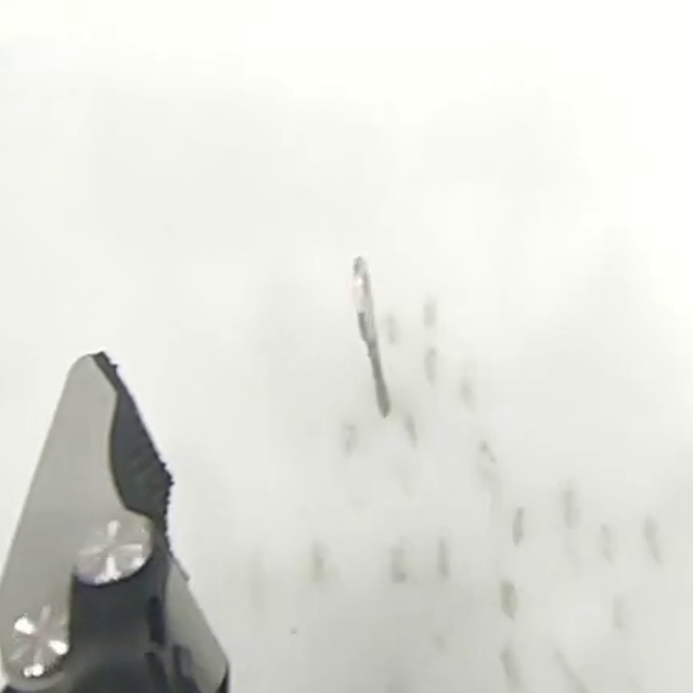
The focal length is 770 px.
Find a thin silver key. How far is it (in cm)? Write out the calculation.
Position in the image: (371, 338)
Opposite edges: (357, 257), (383, 414)
Span in pixels = √((383 - 357)² + (414 - 257)²) = 159 px
Physical span ≈ 3.8 cm
Distance from the camera = focal length · physical span / span in pixels = 770 · 3.8 / 159 = 18.4 cm
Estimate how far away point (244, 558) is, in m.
0.161
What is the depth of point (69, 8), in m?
0.212
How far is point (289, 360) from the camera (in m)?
0.177
